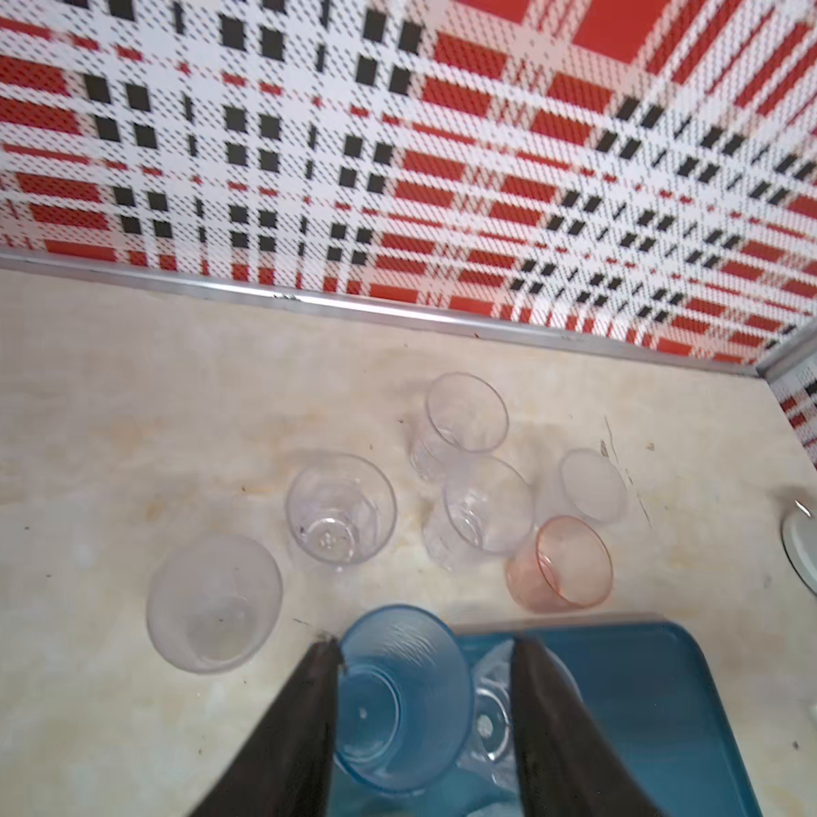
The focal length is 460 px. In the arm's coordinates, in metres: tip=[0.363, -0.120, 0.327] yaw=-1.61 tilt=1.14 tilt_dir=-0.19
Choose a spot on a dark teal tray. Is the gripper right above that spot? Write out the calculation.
Dark teal tray: at (640, 668)
Going straight down, the gripper lands at: (294, 744)
Gap right in the picture ≈ 0.318 m
Gap up in the picture ≈ 0.059 m
Picture right, in the arm's axes = (cos(yaw), sin(yaw)) = (cos(-1.61), sin(-1.61)) = (-0.039, -0.999)
Picture up, in the arm's axes = (-sin(yaw), cos(yaw)) = (0.999, -0.039)
Move = gap right × picture right + gap up × picture up = 0.318 × (-0.039, -0.999) + 0.059 × (0.999, -0.039) = (0.047, -0.320) m
Goal = tip + move = (0.363, -0.120) + (0.047, -0.320) = (0.410, -0.440) m
Distance to move = √(0.047² + (-0.320)²) = 0.323 m
Lined up (within 0.02 m)? 0.323 ≥ 0.02, so no
